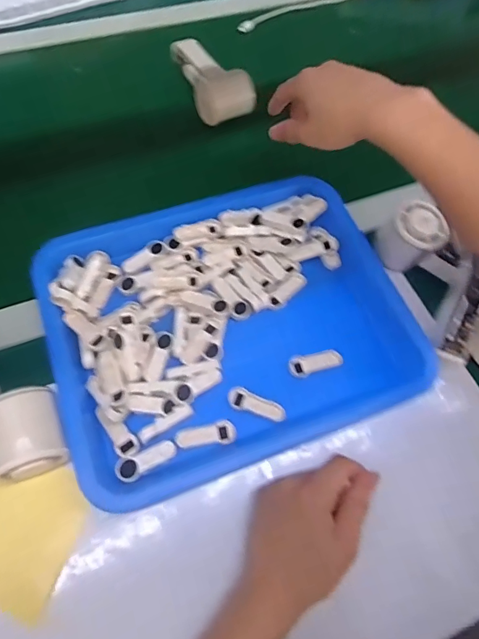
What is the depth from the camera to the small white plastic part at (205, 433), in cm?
37.6
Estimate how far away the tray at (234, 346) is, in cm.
41.8
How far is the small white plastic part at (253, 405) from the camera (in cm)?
39.0
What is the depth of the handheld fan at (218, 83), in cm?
56.7
